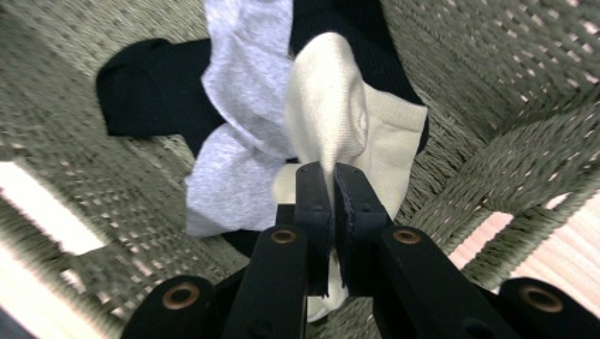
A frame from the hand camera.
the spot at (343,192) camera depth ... 9.2 cm
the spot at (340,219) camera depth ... 9.3 cm
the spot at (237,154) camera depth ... 21.4 cm
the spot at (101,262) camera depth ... 16.9 cm
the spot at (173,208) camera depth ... 25.4 cm
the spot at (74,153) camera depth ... 24.2 cm
